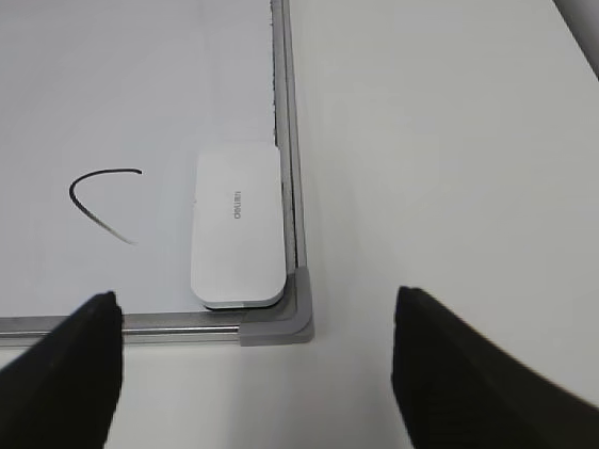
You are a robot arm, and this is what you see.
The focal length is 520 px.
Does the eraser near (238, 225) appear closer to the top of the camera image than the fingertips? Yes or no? Yes
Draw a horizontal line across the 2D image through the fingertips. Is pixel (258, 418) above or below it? Below
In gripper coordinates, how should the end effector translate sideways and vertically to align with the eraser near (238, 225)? Left 0.3 inches and down 3.5 inches
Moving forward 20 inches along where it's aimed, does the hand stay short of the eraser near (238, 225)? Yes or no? No
